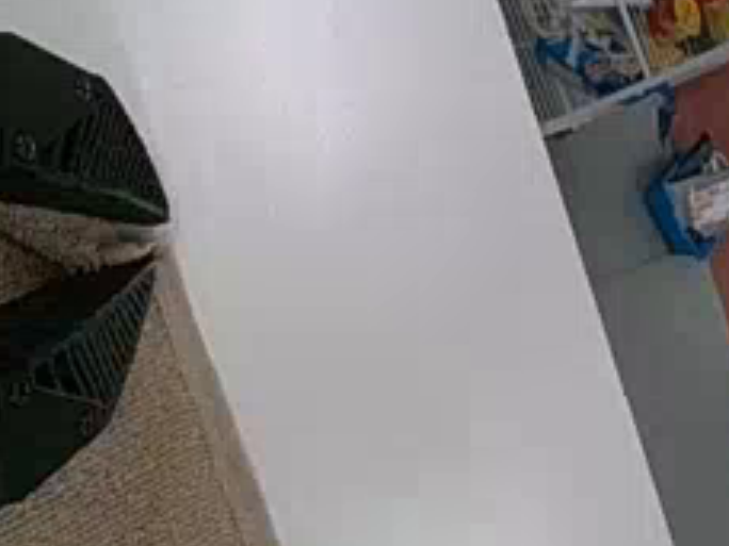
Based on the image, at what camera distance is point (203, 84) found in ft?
0.672

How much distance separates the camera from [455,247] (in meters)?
0.248

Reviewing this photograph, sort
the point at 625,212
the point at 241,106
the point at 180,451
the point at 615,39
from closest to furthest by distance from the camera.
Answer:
1. the point at 180,451
2. the point at 241,106
3. the point at 615,39
4. the point at 625,212

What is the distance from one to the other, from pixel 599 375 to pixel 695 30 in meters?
1.088

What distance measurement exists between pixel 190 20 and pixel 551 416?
0.613 feet

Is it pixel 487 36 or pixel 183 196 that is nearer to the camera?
pixel 183 196

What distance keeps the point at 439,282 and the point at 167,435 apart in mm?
105

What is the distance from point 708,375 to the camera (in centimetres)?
170.2

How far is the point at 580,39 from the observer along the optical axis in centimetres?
137.4

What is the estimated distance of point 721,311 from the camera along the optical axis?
1.783m

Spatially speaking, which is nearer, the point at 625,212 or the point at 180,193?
the point at 180,193

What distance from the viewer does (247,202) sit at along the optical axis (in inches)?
8.14

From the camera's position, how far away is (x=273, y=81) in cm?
21.7

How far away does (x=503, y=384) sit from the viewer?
25.0 centimetres

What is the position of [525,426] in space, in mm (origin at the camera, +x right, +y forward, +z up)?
(59, 253, -56)

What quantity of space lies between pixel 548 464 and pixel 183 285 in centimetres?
15.0

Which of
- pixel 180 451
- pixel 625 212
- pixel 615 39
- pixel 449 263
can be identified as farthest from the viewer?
pixel 625 212

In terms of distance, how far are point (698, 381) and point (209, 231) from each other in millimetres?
1733

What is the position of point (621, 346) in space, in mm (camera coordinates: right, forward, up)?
(578, 1541, -165)

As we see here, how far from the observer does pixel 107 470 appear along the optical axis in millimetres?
176

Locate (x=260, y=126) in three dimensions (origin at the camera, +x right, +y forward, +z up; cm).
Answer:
(-3.2, 21.3, 4.5)

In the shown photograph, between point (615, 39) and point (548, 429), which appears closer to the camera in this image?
point (548, 429)

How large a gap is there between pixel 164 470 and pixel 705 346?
178.7 centimetres
